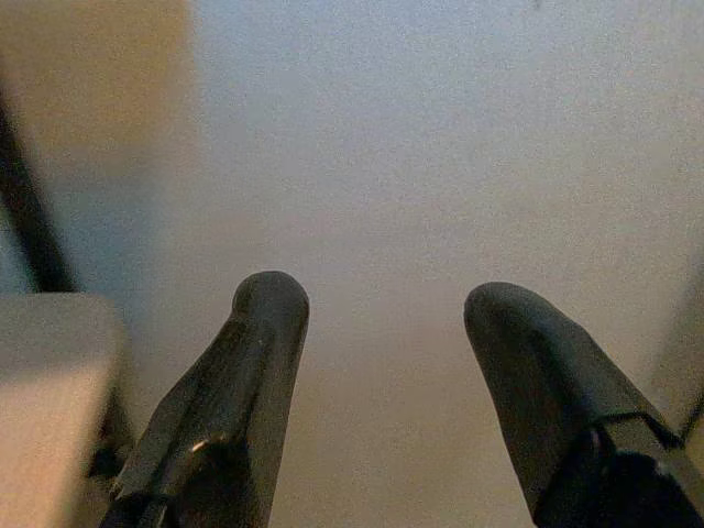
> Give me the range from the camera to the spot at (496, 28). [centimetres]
32.3 centimetres
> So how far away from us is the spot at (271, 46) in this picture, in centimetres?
28.9 centimetres
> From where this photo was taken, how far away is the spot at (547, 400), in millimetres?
68 millimetres
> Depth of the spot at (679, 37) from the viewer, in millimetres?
363 millimetres
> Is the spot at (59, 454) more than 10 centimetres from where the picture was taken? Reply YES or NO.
YES
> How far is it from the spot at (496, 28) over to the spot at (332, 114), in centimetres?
13.4 centimetres
